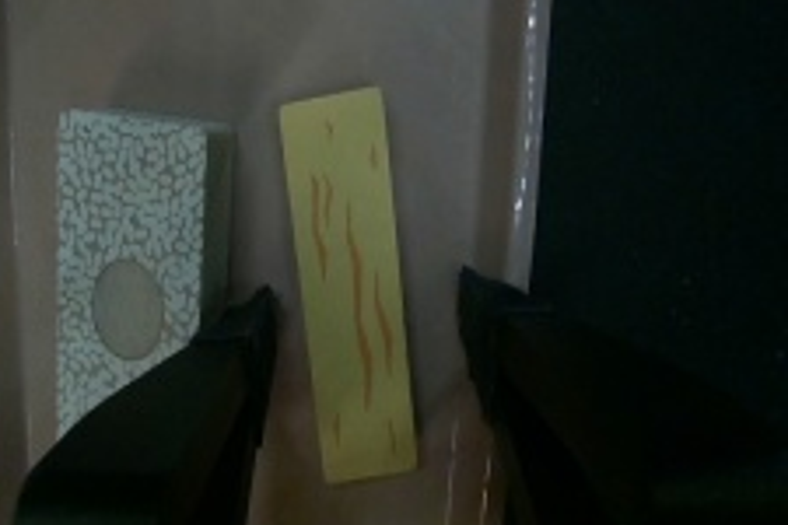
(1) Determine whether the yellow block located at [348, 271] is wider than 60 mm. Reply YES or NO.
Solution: NO
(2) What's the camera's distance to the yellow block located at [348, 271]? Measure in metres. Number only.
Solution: 0.14
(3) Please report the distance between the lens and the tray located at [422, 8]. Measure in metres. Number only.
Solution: 0.14
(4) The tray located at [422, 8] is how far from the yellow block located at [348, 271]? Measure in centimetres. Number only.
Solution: 5
